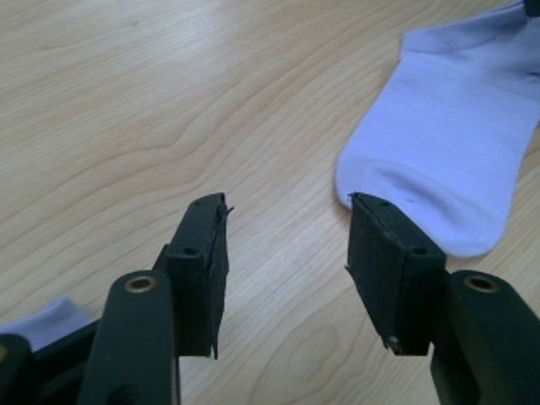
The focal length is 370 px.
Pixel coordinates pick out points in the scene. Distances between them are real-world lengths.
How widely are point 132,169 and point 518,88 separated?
22.4cm

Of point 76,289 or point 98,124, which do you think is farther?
point 98,124

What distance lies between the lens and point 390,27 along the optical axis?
0.25 m

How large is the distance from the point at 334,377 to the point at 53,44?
0.24 meters

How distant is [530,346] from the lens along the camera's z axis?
0.06m

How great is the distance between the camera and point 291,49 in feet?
0.76

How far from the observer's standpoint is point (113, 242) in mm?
159

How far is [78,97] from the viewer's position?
0.649 ft

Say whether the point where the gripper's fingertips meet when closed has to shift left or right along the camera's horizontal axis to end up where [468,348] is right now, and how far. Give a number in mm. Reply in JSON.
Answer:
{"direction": "right", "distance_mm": 28}

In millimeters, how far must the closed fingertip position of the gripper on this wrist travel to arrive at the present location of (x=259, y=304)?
52

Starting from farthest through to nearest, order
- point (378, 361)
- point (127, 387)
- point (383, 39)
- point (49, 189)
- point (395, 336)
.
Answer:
point (383, 39) > point (49, 189) > point (378, 361) > point (395, 336) > point (127, 387)

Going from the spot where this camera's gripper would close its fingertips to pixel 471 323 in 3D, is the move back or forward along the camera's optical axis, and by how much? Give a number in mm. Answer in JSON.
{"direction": "back", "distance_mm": 53}

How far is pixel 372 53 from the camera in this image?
0.769 ft

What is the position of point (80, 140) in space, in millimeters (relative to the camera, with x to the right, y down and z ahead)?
(-98, -32, 184)

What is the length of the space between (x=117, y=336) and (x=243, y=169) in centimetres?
13.3

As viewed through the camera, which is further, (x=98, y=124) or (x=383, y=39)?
(x=383, y=39)

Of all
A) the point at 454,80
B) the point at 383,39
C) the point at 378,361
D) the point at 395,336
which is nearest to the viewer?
the point at 395,336

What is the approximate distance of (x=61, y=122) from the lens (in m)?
0.19

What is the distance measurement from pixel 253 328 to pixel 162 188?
78 millimetres

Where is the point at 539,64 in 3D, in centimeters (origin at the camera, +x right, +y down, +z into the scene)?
(15.7, -8.1, 22.1)

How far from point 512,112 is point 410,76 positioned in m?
0.06

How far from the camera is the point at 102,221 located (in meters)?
0.16

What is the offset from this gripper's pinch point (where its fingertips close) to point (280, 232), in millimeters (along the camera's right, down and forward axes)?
(1, 6, 55)

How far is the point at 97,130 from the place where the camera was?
0.19 m

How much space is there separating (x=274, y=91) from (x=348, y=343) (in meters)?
0.14

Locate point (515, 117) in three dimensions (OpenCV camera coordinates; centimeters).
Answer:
(13.7, -4.8, 21.0)
